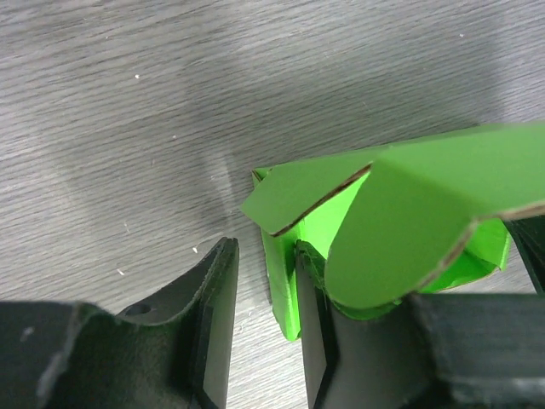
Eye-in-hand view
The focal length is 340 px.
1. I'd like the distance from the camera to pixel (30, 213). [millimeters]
Approx. 132 millimeters
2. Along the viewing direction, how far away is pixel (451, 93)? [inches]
Approx. 6.5 inches
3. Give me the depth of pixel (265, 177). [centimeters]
Approx. 14.9 centimeters
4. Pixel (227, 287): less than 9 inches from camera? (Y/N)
Y
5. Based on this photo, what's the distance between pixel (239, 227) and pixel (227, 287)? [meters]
Approx. 0.060 meters
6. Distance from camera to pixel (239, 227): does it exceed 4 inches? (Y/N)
Y
